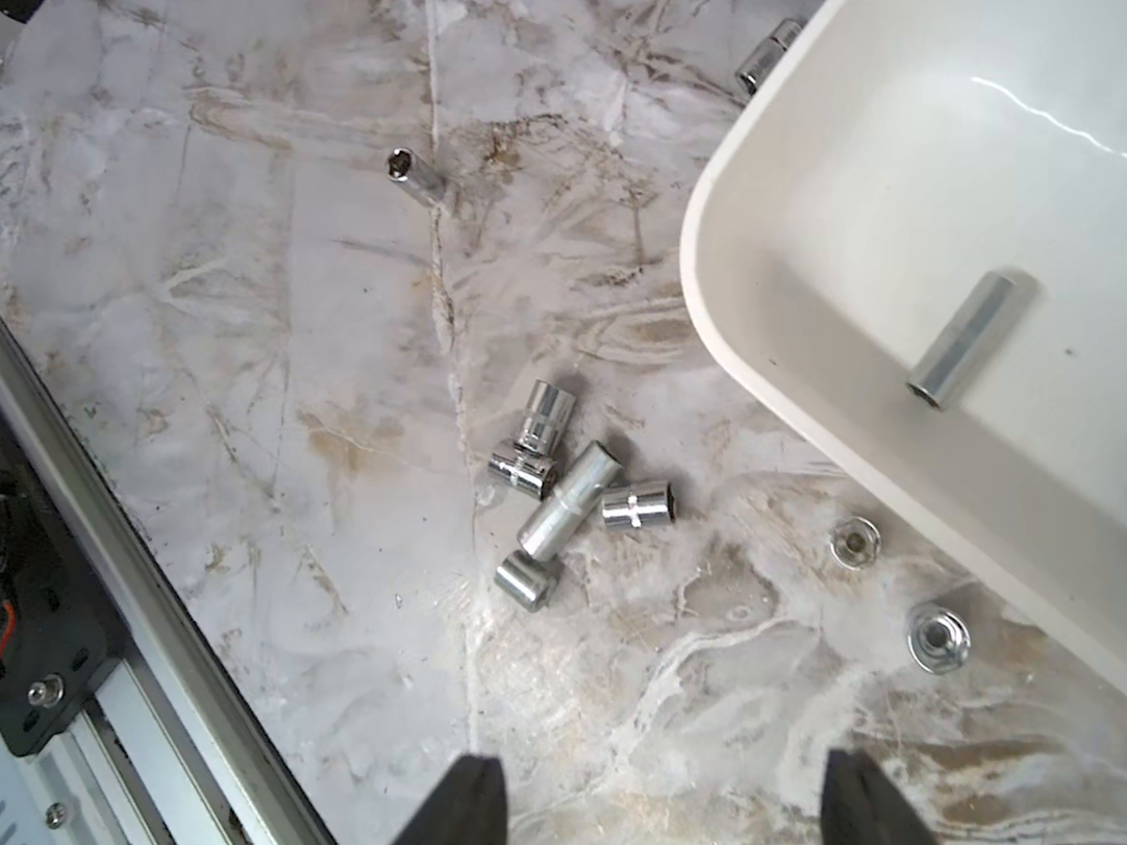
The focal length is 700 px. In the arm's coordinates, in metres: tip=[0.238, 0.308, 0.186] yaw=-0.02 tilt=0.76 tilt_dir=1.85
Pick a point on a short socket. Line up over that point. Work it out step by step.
Short socket: at (635, 504)
Going straight down, the gripper lands at: (797, 663)
Offset right in the picture ≈ -0.056 m
Offset up in the picture ≈ 0.052 m
Picture right, in the arm's axes = (cos(yaw), sin(yaw)) = (cos(-0.02), sin(-0.02)) = (1.000, -0.020)
Picture up, in the arm's axes = (-sin(yaw), cos(yaw)) = (0.020, 1.000)
Move = offset right * picture right + offset up * picture up = -0.056 * (1.000, -0.020) + 0.052 * (0.020, 1.000) = (-0.055, 0.053) m
New position = tip + move = (0.238, 0.308) + (-0.055, 0.053) = (0.183, 0.361) m
Distance to move = sqrt((-0.055)^2 + 0.053^2) = 0.076 m
Lined up before the move (within 0.02 m)? 0.076 >= 0.02, so no
